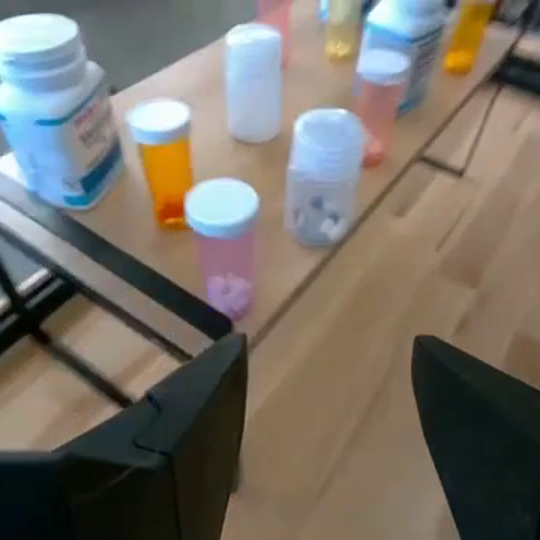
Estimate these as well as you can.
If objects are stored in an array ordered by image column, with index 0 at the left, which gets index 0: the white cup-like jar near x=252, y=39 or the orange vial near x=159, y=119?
the orange vial
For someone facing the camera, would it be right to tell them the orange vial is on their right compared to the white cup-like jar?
yes
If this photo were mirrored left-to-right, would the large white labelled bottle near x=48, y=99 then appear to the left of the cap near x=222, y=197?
no
